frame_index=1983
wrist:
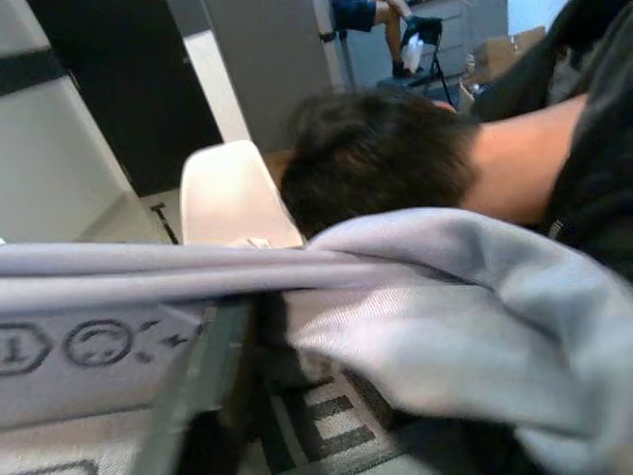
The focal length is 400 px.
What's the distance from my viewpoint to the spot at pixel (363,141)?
35.6cm
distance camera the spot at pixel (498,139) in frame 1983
34.7cm
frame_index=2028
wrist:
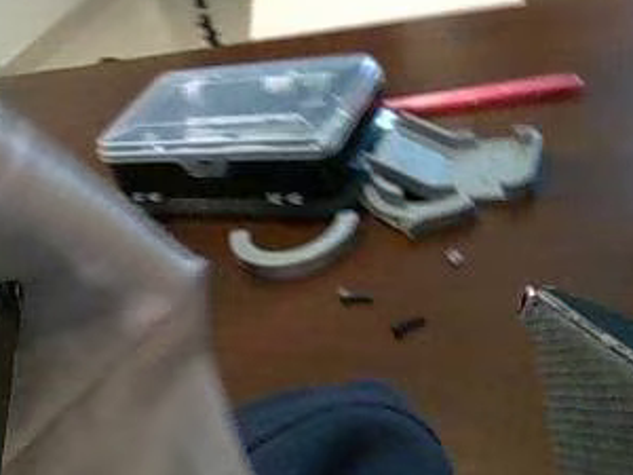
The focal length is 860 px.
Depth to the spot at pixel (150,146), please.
48.7cm
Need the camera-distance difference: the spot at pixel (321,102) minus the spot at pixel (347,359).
10.9cm
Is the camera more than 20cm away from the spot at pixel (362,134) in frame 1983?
yes
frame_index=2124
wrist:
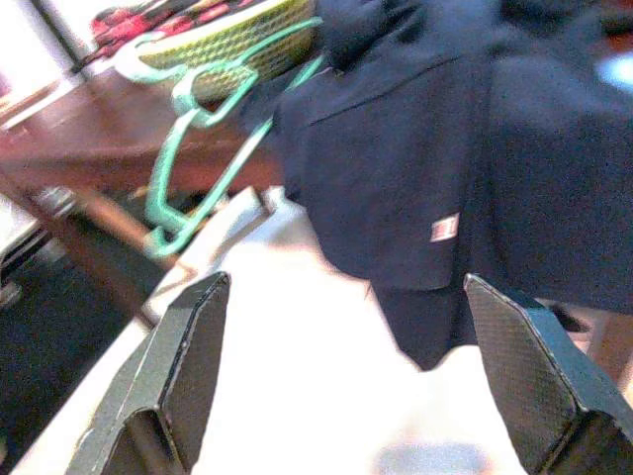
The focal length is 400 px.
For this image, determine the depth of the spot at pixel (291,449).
87.5cm
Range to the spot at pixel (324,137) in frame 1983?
37.1cm
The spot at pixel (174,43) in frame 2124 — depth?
40.6cm
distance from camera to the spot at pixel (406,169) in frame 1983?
35.0cm
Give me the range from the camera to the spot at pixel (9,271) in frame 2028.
9.7cm
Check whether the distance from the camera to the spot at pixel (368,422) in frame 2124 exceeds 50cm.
yes
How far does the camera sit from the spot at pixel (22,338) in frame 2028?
10.8cm
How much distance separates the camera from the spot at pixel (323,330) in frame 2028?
38.7cm
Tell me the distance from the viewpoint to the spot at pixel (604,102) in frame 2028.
48.7cm
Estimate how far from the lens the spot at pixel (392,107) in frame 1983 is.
36.3cm
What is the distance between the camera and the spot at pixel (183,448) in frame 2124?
7.5cm
